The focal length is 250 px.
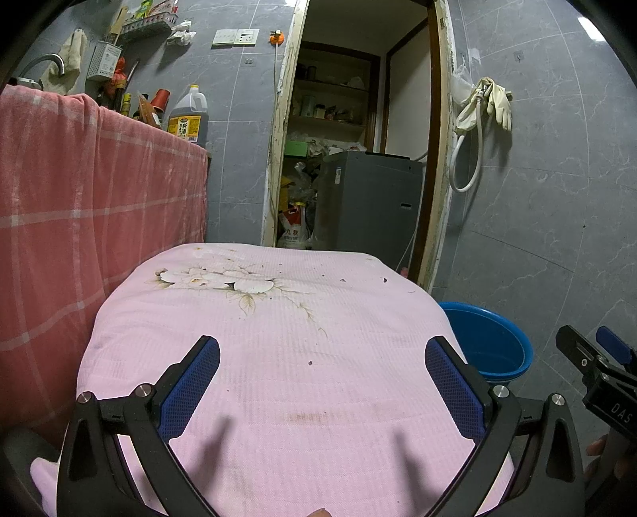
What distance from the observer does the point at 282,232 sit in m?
1.778

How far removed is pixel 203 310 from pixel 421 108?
1672 millimetres

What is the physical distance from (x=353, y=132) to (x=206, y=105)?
5.374 feet

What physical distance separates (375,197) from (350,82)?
1.397 m

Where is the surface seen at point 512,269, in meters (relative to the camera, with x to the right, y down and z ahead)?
(0.691, 0.005, 0.674)

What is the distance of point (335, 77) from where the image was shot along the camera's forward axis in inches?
67.78

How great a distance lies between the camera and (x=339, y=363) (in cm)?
18.5

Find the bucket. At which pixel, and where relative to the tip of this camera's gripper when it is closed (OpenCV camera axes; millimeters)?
[490,350], offset (403, 161, 318)

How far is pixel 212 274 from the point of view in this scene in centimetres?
31.7

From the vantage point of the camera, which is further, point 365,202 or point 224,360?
point 365,202

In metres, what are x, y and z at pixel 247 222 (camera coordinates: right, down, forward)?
(-0.253, -0.157, 0.821)

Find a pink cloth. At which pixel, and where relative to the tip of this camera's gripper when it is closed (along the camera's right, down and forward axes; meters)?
(303, 358), offset (-0.013, 0.037, 0.053)

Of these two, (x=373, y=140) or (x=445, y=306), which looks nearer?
(x=445, y=306)

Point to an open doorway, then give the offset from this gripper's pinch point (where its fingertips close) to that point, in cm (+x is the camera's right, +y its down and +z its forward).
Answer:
(358, 159), offset (20.1, -58.7, 102.2)

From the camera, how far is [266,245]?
0.872 meters

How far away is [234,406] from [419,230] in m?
1.118

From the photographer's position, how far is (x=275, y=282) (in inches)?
12.02

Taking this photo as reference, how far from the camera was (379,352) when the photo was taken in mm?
206

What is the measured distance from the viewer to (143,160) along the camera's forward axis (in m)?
0.294

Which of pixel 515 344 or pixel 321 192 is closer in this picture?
pixel 515 344
